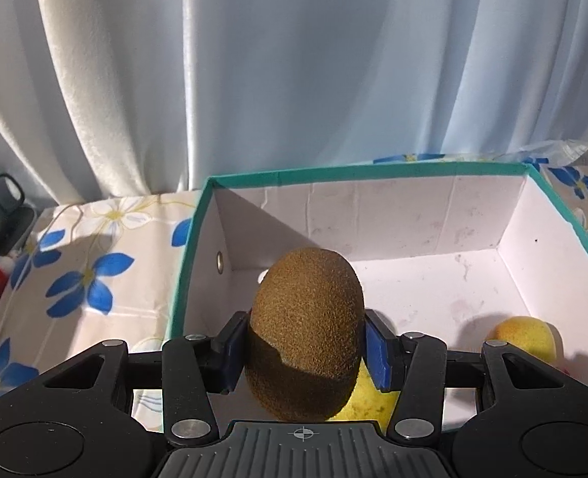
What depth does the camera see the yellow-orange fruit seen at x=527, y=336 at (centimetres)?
It's about 22.8cm away.
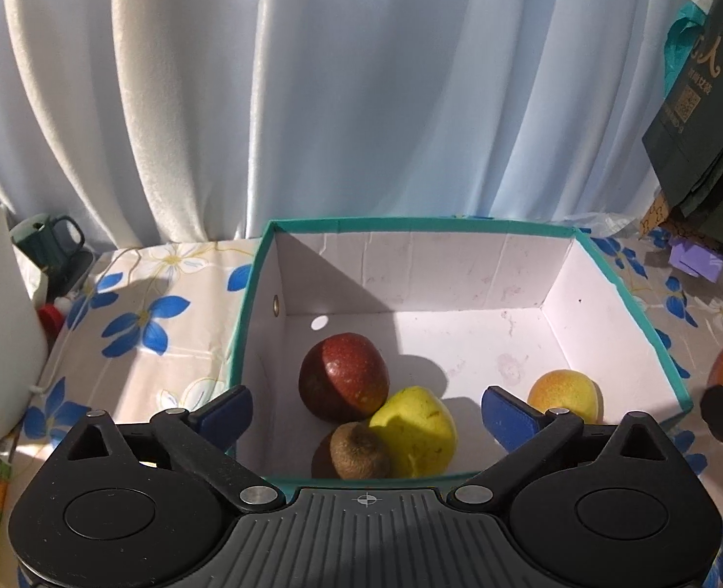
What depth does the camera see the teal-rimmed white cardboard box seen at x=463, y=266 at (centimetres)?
It's about 32.9cm away.
